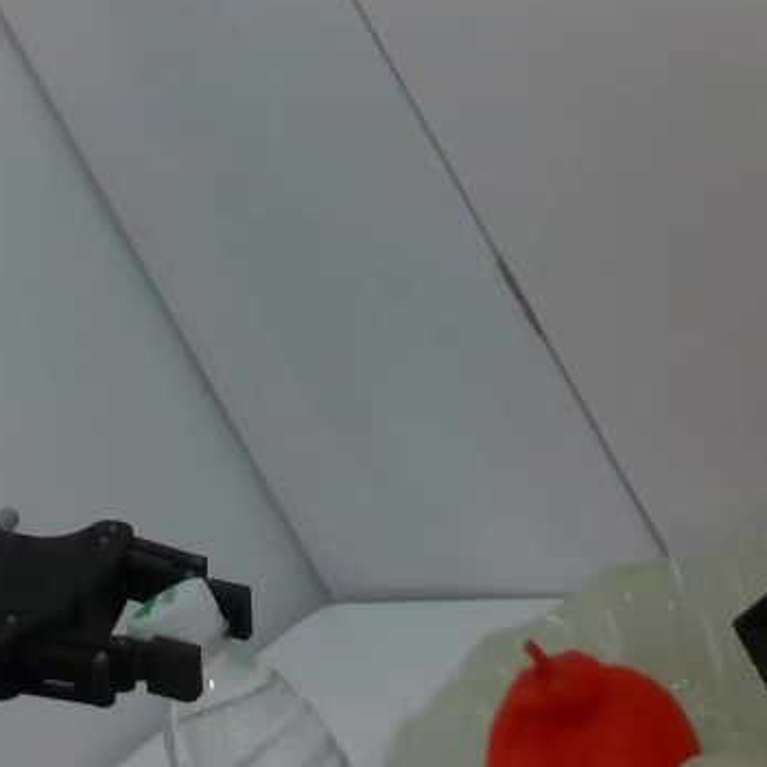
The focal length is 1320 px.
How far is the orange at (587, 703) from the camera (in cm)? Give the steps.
True size ≈ 6.9 cm
Edge pixels: (501, 703), (676, 703)
Size in pixels = 676 − 501 = 175 px
Depth = focal length × true size ÷ size in pixels = 1320 × 6.9 ÷ 175 = 52.0 cm
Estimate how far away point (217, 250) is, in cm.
95.4
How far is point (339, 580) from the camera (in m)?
1.038
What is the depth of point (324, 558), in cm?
104.3
